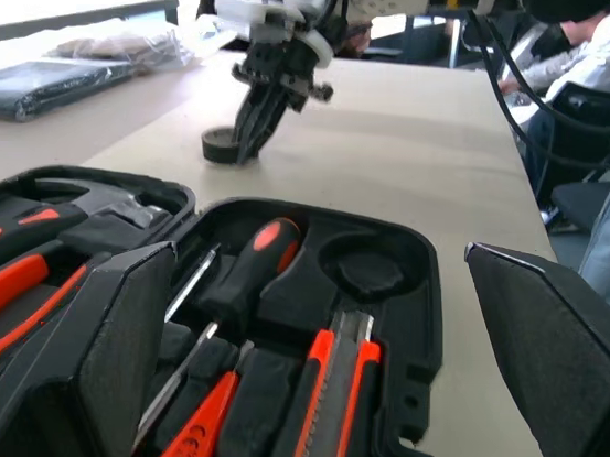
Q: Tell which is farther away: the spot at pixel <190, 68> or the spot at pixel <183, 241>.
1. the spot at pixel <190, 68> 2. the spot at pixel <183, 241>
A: 1
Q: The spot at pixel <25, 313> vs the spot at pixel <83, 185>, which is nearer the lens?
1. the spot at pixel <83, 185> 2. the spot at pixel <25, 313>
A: 2
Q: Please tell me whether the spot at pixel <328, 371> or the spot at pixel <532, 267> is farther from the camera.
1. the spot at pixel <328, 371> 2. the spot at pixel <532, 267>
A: 1
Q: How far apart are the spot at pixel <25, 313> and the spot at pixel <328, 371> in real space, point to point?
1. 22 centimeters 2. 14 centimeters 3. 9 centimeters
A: 2
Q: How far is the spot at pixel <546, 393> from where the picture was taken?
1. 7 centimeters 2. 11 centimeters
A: 1
